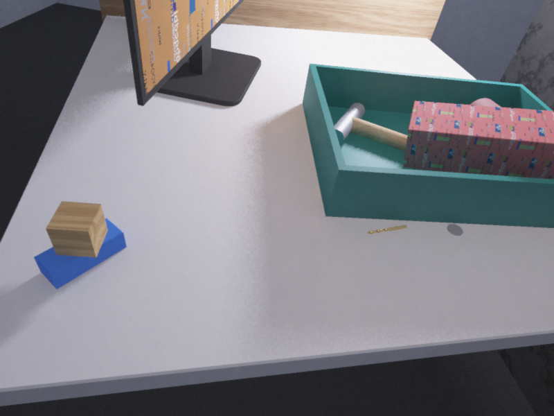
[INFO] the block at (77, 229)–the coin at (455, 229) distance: 439 millimetres.
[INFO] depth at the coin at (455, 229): 498 millimetres.
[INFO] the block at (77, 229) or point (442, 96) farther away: Point (442, 96).
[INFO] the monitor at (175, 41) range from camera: 541 millimetres.
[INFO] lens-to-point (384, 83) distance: 680 millimetres.
